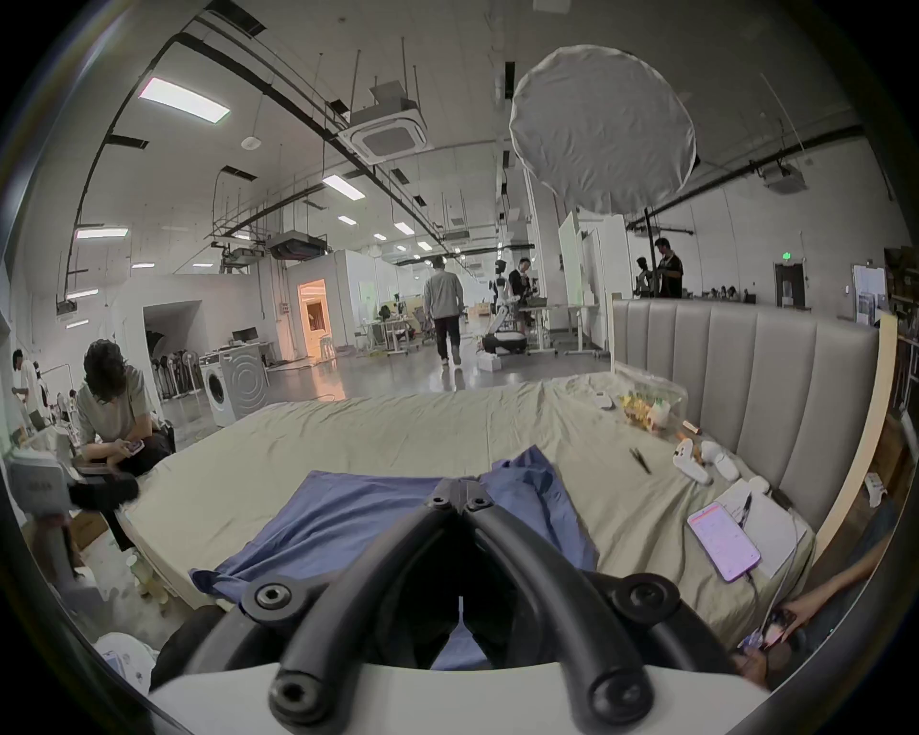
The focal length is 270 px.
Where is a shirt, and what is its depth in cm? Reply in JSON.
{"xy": [442, 289], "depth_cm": 384.0}
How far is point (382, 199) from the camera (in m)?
6.616
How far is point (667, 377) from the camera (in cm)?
70.5
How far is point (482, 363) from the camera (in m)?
3.584
